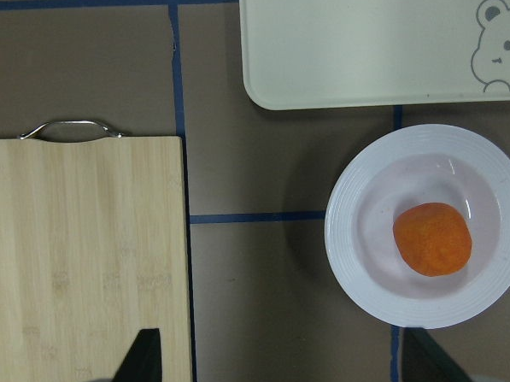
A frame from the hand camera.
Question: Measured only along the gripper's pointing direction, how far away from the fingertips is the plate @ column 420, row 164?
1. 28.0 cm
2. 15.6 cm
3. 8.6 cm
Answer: 1

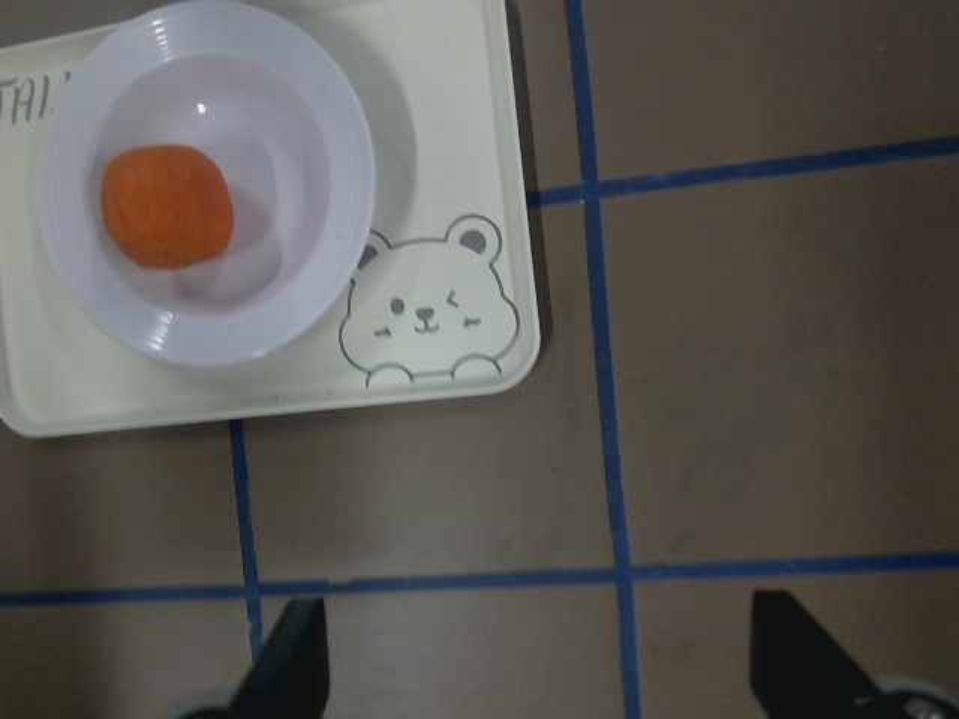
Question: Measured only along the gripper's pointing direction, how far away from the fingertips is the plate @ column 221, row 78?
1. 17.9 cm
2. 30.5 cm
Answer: 2

